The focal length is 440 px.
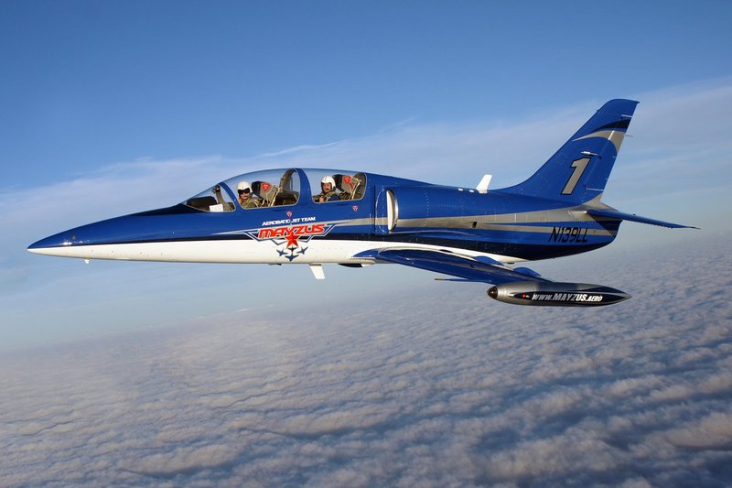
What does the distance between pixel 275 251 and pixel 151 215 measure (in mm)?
2922

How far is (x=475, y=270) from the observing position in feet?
33.6

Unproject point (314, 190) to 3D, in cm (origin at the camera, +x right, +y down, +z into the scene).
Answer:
(-129, -133, 1095)

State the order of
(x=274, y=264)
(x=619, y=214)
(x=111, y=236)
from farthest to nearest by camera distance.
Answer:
(x=619, y=214) → (x=274, y=264) → (x=111, y=236)

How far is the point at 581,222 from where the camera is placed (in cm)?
1447

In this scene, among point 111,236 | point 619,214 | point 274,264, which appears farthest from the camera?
point 619,214

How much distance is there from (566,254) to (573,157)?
3.56m

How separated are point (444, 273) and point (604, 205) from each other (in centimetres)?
876

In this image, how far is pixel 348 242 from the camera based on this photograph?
1119 cm

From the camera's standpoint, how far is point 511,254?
44.3 feet

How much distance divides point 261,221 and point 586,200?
11.2m

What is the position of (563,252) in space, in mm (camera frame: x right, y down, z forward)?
(6417, 268, 14258)

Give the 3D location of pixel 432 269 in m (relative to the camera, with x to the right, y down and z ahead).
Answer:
(1.51, 0.58, 9.99)

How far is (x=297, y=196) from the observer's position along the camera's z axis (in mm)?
10750

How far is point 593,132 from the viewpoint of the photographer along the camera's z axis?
614 inches

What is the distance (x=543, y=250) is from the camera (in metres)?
14.0

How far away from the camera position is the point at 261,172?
10.8m

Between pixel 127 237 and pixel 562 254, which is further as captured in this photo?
pixel 562 254

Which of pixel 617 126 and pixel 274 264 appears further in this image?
pixel 617 126

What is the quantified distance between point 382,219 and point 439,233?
5.74 feet

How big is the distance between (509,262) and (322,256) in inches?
240

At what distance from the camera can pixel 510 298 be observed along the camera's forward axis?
27.7 feet
